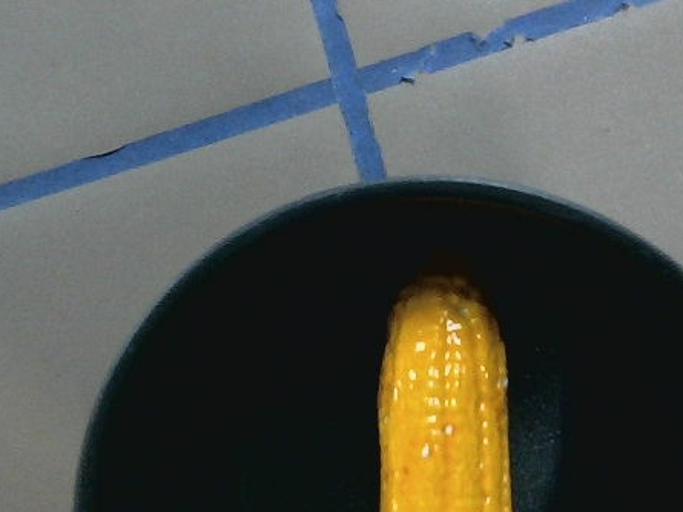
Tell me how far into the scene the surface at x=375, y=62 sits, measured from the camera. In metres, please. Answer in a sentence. From where the picture was taken, the surface at x=375, y=62 is about 0.262 metres away.
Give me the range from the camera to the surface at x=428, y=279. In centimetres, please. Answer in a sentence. Looking through the camera, the surface at x=428, y=279 is about 22.4 centimetres away.
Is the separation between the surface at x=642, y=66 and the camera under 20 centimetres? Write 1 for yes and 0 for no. 0
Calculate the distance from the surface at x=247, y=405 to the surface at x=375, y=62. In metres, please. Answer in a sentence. The vector from the surface at x=247, y=405 to the surface at x=375, y=62 has a length of 0.133 metres.
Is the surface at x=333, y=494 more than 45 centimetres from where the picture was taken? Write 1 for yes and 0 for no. 0
